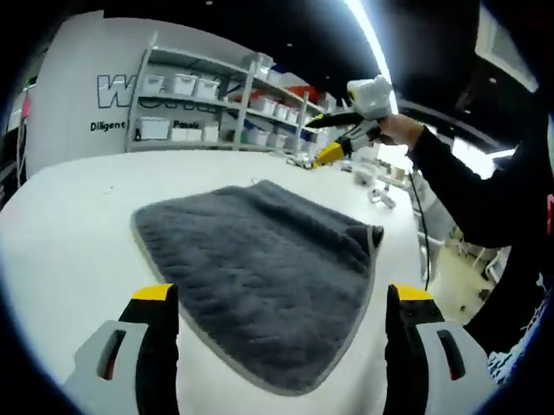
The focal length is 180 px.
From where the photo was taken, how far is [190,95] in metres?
1.612

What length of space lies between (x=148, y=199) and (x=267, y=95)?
349.7 cm

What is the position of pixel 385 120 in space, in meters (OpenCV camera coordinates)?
(0.185, -0.152, 0.259)

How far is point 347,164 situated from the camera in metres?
1.525

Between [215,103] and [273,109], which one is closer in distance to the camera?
[215,103]

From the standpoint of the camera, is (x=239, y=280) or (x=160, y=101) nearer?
(x=239, y=280)

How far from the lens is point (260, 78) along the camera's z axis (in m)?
2.270

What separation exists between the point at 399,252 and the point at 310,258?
8.79 inches

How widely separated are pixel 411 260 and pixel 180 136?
253.6 centimetres

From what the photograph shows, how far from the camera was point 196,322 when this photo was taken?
0.120 meters

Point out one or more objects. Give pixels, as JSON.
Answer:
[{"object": "white table", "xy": [69, 225]}, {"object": "white lettered wall", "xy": [78, 86]}]

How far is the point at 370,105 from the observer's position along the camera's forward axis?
24.3cm

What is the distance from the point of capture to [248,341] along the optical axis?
0.376 feet

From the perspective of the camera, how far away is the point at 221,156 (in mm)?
943

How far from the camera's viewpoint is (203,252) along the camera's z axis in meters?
0.197

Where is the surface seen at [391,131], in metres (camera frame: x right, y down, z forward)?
(0.198, -0.134, 0.264)

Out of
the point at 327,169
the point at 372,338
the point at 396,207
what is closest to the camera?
the point at 372,338

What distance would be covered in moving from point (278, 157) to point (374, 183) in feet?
2.284
